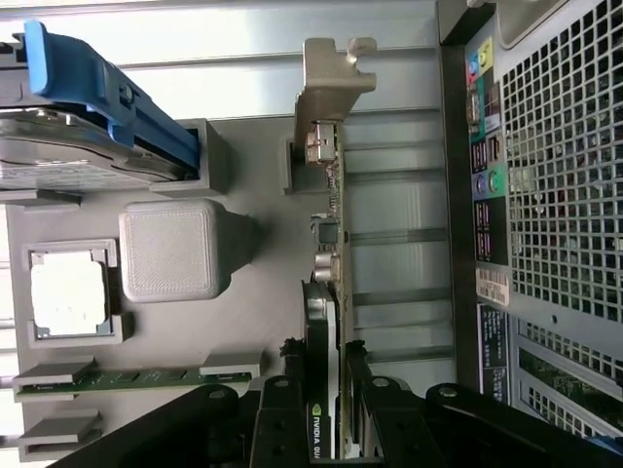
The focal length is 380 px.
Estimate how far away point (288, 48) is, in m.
0.249
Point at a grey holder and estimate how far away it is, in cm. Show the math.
Location: (185, 246)
Edge pixels: (186, 200), (192, 299)
Span in the image = sqrt((192 - 186)^2 + (299 - 200)^2) = 99 px
True span ≈ 2.8 cm
Distance = focal length * true span / span in the image = 380 * 2.8 / 99 = 10.7 cm
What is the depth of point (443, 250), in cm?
25.5
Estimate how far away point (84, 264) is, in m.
0.230
